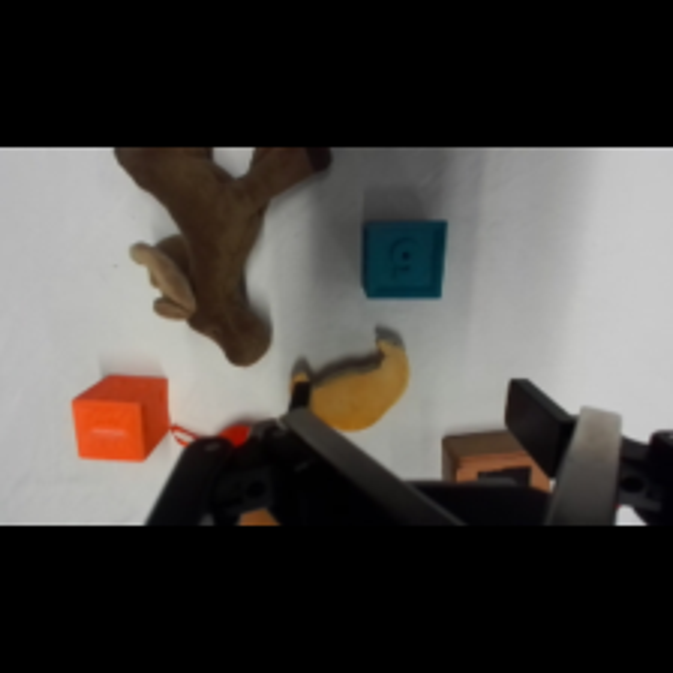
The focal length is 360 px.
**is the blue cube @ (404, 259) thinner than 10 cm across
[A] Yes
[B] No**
A

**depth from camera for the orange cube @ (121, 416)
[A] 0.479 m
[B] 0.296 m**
B

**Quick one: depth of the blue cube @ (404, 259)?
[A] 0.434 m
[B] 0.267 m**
B

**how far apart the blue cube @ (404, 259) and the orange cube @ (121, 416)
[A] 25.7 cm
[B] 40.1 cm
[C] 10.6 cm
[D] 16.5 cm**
A

